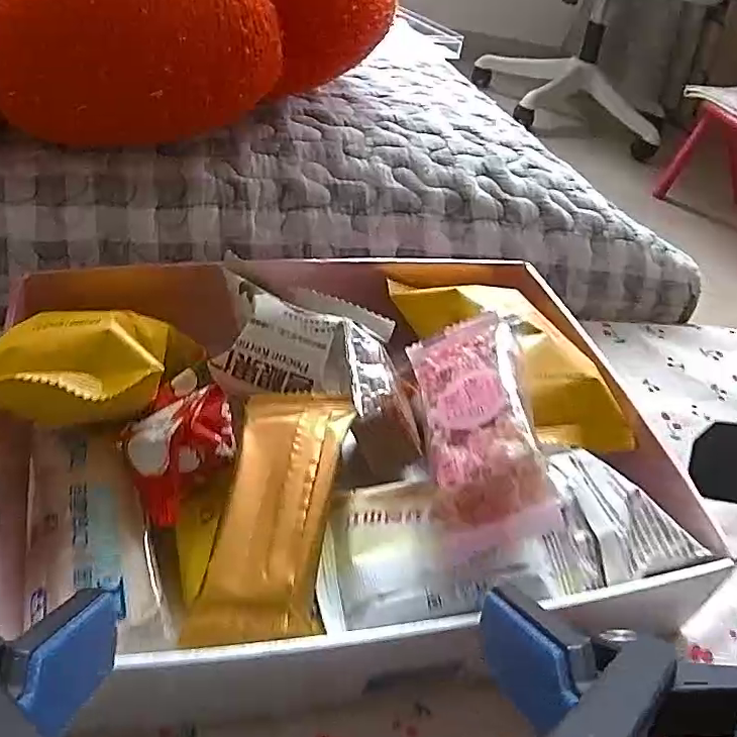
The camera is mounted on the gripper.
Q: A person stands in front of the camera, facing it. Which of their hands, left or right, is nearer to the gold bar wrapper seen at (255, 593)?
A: right
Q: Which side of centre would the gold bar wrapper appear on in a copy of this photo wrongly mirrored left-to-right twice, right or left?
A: left
